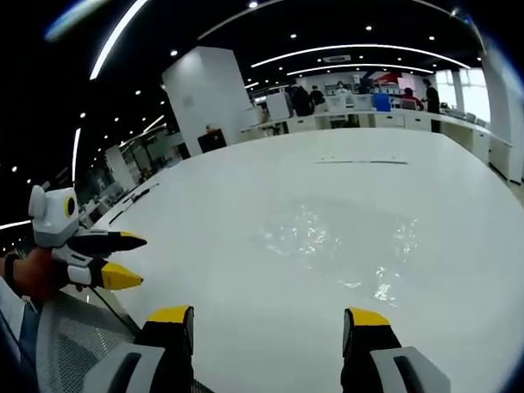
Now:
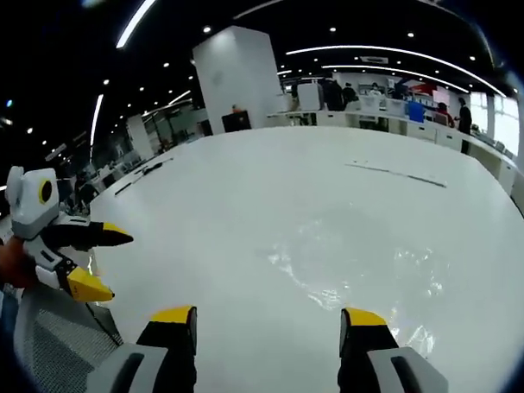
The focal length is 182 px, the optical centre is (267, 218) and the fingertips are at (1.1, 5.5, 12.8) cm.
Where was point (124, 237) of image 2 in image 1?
[140, 241]
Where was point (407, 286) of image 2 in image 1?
[385, 255]
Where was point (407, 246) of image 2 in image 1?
[382, 221]
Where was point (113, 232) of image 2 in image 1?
[130, 238]
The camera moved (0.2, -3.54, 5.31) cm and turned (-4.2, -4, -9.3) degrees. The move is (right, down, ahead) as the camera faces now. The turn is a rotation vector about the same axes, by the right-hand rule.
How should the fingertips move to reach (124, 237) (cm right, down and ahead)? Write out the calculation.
Same point in image 1: (140, 241)
Lens distortion: too large to triangulate
Depth ≈ 19.4 cm
Right of the camera ≈ -19.9 cm
Down from the camera ≈ 2.6 cm
From the fingertips = (right, down, depth) - fingertips = (-19.9, 2.6, 19.4) - (1.1, 5.5, 12.8) = (-21.0, -2.9, 6.6) cm
Would the fingertips close on that exact spot? no
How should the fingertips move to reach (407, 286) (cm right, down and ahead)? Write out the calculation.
Same point in image 1: (385, 255)
Lens distortion: too large to triangulate
Depth ≈ 15.4 cm
Right of the camera ≈ 16.3 cm
Down from the camera ≈ 7.9 cm
From the fingertips = (right, down, depth) - fingertips = (16.3, 7.9, 15.4) - (1.1, 5.5, 12.8) = (15.2, 2.4, 2.6) cm
Would the fingertips close on that exact spot? no
